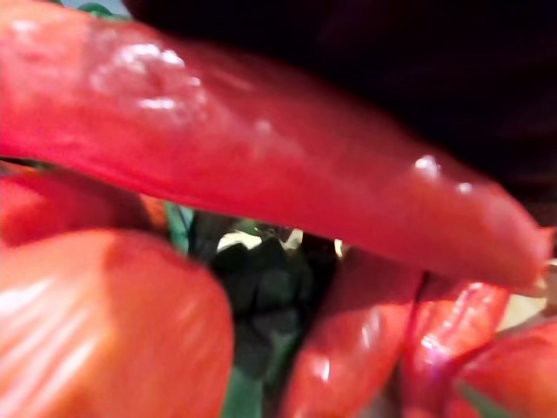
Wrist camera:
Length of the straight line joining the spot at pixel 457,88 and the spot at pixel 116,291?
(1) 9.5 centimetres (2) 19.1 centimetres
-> 1
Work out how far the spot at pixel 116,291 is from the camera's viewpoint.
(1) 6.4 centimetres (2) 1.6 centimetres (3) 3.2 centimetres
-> 1
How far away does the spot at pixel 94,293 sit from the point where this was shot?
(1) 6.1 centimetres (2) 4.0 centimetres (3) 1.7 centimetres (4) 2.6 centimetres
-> 1
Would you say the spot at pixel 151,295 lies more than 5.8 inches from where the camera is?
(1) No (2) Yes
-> 1
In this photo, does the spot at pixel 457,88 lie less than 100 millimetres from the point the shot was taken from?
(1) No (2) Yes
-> 2
